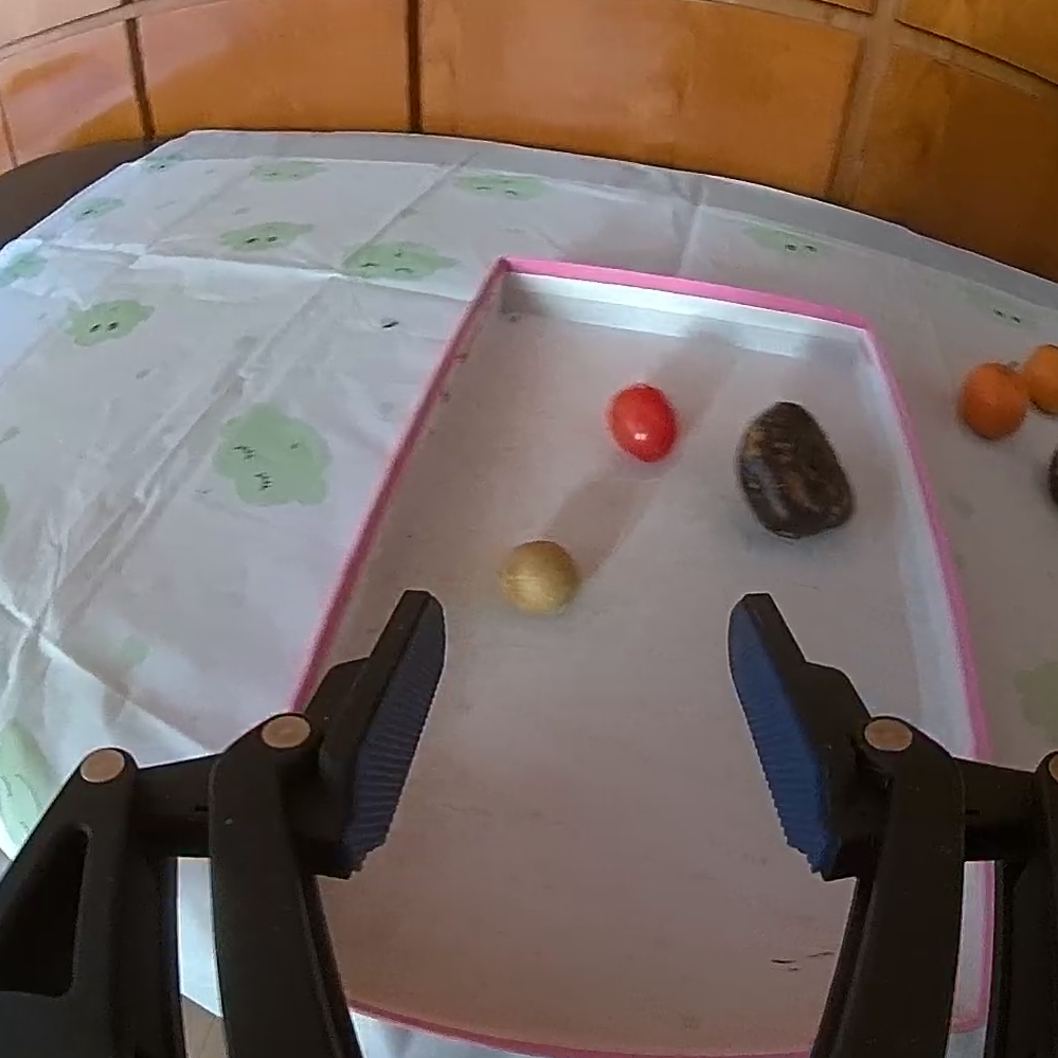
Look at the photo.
[request] A person faces the camera. To push the dark wrinkled fruit at (x=798, y=490) toward the red tomato at (x=639, y=418), which way should they slide it, their left or right?
[reply] right
[request] If this photo were rotated 180 degrees, would the dark wrinkled fruit at (x=798, y=490) end up right of centre?
[reply] no
